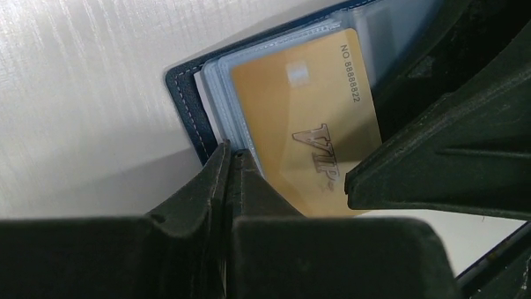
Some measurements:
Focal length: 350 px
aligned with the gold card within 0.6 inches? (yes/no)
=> No.
